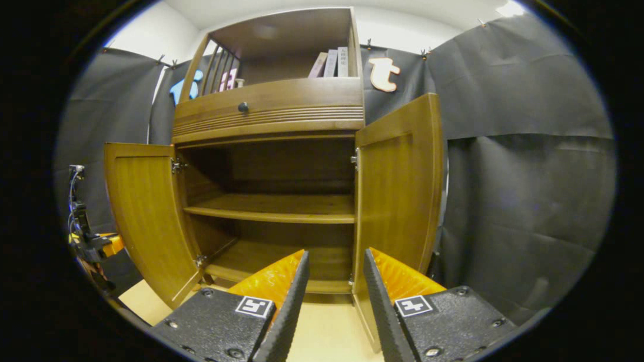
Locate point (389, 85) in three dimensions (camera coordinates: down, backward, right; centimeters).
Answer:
(-70.5, -101.7, 43.0)

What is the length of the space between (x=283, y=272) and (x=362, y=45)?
4.991 ft

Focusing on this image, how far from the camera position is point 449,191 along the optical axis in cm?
100.5

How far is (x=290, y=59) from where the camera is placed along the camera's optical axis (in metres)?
0.802

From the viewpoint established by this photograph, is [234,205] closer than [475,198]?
Yes

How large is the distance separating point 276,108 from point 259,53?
69.0 centimetres

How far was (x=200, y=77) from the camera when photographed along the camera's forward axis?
2.719 ft

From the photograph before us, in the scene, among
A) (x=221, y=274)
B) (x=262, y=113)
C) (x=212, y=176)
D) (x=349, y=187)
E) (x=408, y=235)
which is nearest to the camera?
(x=408, y=235)

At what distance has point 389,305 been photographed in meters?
0.067

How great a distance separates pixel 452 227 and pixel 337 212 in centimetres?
88.9

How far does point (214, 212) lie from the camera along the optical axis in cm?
49.1

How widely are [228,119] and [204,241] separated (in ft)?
1.691

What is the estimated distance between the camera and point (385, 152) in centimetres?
25.6

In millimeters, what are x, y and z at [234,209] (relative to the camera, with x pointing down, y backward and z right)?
(100, -541, -274)

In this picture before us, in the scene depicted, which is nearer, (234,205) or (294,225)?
(234,205)

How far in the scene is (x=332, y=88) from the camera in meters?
0.407

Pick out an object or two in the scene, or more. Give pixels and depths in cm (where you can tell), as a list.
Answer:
- shoe cabinet (274, 109): 41.7 cm
- light wooden tabletop (321, 338)

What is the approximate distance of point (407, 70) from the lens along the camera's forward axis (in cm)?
102.6
